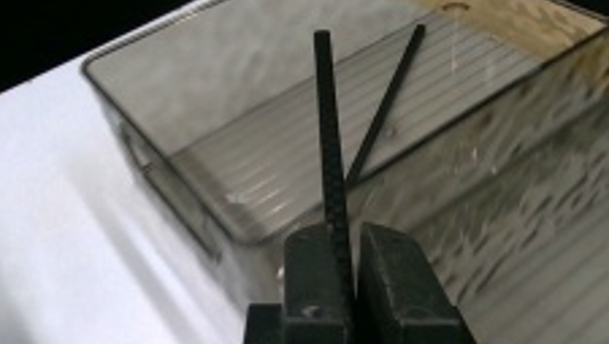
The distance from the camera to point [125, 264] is 29.2 centimeters.
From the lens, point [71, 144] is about 36.5 centimeters away.
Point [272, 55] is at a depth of 35.4 centimeters.
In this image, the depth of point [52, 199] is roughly 33.2 centimeters.
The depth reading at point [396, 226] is 23.7 centimeters.
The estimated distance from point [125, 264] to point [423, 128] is 17.7 centimeters.
